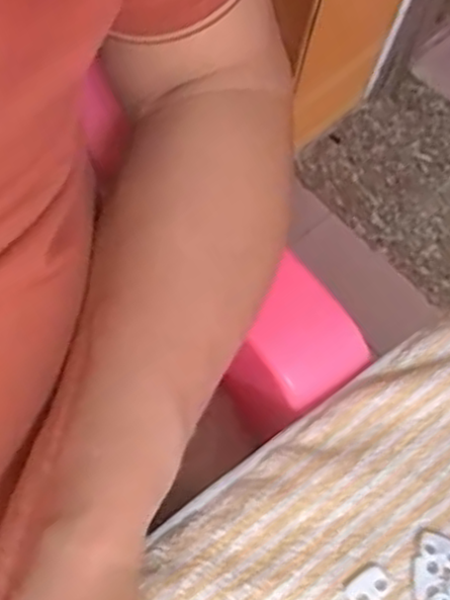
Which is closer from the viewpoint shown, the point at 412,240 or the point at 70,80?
the point at 70,80

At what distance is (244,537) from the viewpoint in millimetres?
316

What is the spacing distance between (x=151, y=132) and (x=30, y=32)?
106 mm

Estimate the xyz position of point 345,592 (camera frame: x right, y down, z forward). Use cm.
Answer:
(5.0, 12.1, 31.2)

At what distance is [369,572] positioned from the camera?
1.040ft

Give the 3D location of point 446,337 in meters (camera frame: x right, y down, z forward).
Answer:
(0.104, 0.018, 0.368)

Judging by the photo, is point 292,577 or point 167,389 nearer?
point 167,389

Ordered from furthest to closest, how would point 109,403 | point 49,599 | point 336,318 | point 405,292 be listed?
point 405,292 > point 336,318 > point 109,403 > point 49,599

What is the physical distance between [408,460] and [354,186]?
0.689m

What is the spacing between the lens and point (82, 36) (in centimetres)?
24.1

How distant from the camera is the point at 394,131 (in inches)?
40.77

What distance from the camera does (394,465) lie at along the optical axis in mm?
336

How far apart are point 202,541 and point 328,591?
55mm

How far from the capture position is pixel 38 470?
263 millimetres

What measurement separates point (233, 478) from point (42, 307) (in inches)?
4.57

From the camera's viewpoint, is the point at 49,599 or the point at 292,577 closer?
the point at 49,599

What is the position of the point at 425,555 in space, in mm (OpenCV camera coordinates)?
(84, 108, 321)

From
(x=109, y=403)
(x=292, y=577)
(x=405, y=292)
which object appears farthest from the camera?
(x=405, y=292)

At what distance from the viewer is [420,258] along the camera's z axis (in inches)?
38.30

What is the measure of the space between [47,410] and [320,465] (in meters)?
0.122

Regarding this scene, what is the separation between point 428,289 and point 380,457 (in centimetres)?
64.5

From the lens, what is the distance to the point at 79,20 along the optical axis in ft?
0.780

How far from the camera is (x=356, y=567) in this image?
1.043ft
